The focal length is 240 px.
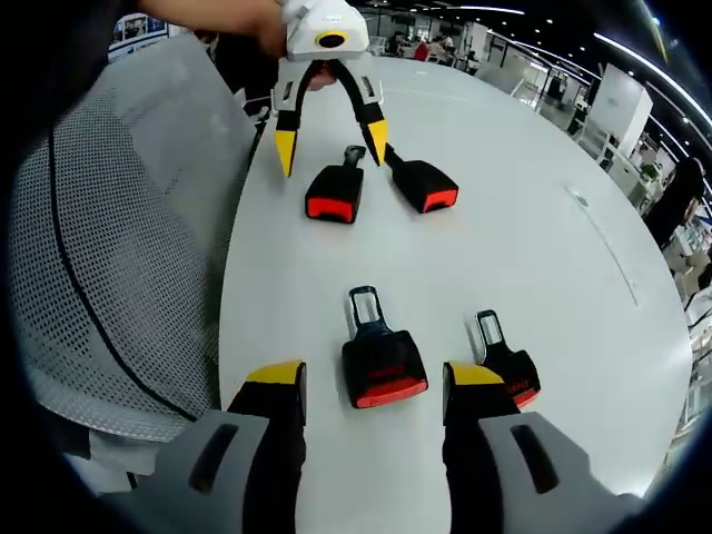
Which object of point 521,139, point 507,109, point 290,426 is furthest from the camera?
point 507,109

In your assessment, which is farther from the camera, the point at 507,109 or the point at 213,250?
the point at 507,109

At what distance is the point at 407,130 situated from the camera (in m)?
0.371

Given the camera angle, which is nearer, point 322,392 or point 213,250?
point 322,392

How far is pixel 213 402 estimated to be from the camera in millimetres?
130

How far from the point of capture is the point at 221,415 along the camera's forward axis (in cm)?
5.6

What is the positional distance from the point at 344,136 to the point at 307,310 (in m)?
0.295

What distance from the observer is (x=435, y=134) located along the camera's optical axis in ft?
1.231

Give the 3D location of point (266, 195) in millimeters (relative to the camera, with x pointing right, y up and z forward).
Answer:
(-114, 82, 249)

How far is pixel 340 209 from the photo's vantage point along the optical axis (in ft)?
0.701

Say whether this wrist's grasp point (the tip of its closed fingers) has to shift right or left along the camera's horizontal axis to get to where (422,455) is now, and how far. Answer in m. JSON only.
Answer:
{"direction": "right", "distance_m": 0.035}

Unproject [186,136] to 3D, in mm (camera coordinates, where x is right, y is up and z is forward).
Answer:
(-200, 146, 177)

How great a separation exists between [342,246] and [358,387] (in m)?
0.126

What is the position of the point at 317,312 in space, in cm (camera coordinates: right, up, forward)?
(-3.6, -3.5, 17.6)

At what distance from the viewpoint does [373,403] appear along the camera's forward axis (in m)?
0.125

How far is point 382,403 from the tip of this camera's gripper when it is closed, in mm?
23

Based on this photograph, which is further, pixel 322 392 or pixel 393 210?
pixel 393 210

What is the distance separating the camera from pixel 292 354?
15.6cm

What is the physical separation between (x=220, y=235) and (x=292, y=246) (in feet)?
0.320

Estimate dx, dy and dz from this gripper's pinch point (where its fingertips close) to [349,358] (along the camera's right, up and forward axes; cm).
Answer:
(-1.3, 0.3, 1.6)

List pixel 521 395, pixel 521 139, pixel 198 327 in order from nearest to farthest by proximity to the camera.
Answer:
pixel 521 395, pixel 198 327, pixel 521 139

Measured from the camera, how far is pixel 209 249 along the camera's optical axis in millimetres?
207

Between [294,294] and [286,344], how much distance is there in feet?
0.137

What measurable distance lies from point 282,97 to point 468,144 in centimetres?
34.2

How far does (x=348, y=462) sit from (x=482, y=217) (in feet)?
0.901

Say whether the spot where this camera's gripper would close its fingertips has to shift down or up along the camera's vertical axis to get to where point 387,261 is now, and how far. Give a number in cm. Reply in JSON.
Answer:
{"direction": "up", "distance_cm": 6.5}

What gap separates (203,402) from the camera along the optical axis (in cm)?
12.2
